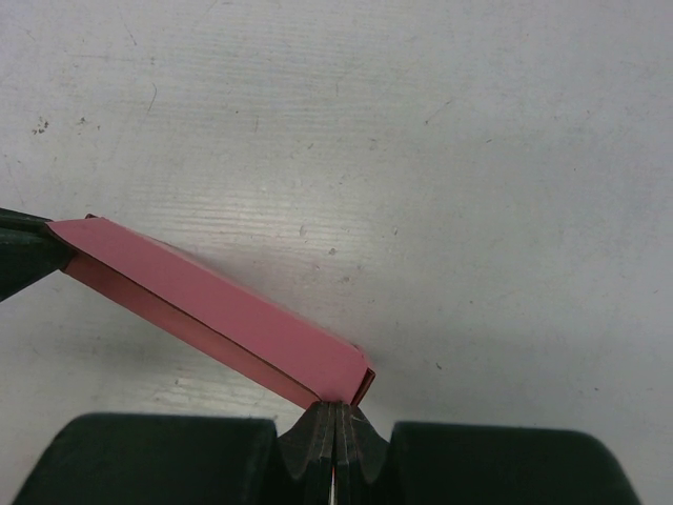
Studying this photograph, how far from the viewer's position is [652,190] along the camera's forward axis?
233 millimetres

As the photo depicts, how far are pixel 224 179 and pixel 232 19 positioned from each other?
4.04 inches

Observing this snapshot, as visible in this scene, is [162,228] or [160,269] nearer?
[160,269]

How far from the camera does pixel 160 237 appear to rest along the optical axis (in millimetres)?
242

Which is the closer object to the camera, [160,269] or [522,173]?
[160,269]

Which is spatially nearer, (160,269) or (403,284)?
(160,269)

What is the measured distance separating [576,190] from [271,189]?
0.577 ft

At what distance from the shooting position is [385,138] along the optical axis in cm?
24.4

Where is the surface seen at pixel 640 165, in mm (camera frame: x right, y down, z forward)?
(176, -49, 235)

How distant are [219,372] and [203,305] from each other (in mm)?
99

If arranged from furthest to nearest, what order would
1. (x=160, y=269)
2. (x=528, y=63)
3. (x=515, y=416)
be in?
1. (x=528, y=63)
2. (x=515, y=416)
3. (x=160, y=269)

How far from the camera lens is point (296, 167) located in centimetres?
24.4

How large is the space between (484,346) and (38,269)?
0.691 ft

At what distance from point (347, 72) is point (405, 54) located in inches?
1.44

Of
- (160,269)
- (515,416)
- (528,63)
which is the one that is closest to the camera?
(160,269)

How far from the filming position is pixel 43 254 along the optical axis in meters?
0.144

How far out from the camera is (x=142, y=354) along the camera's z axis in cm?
23.5

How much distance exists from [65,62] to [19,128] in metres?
0.050

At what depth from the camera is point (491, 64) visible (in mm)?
246

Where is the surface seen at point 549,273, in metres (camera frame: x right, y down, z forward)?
(0.121, 0.012, 0.231)

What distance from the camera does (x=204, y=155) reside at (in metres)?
0.247

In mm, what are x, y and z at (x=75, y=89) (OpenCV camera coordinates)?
(-162, -100, 255)

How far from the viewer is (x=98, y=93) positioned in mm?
254
